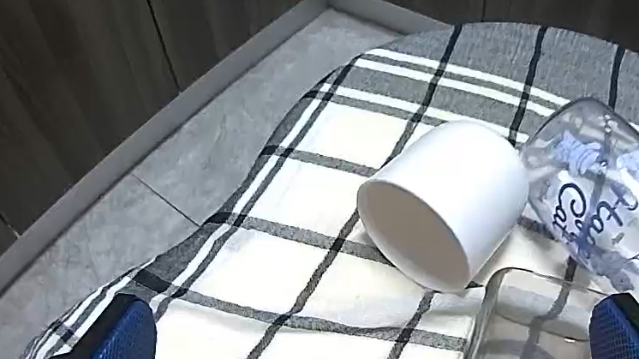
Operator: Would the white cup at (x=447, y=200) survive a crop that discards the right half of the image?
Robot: no
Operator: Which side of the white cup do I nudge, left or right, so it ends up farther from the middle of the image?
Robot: left
